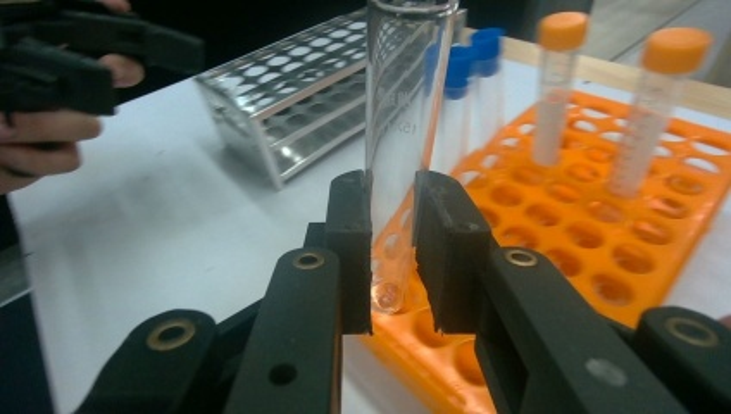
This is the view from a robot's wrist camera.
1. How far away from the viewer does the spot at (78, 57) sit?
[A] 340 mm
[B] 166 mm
B
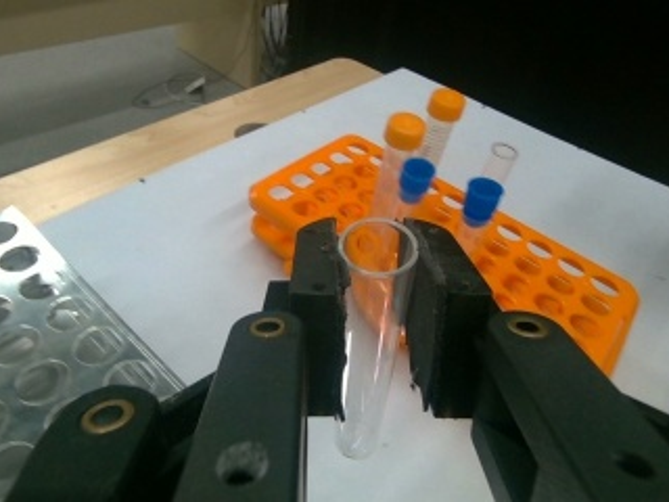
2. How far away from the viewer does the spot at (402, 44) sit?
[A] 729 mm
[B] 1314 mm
B
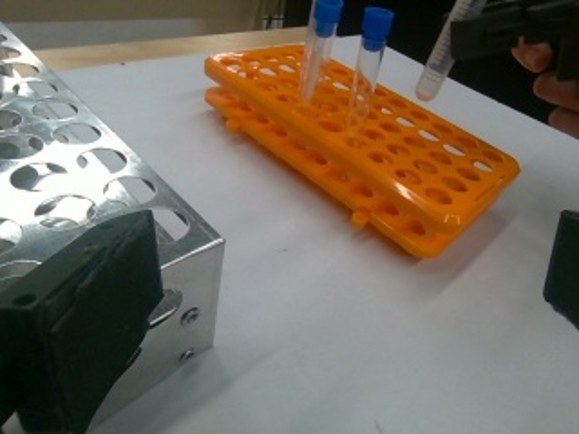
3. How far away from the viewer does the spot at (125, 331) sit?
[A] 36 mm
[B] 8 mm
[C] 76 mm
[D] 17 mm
C
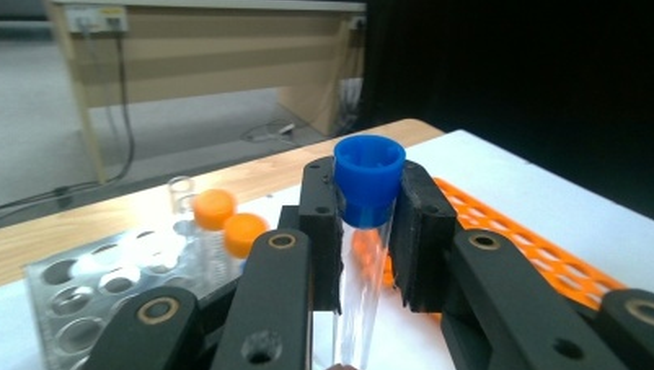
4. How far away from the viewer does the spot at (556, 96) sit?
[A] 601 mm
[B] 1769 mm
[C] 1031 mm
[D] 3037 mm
C
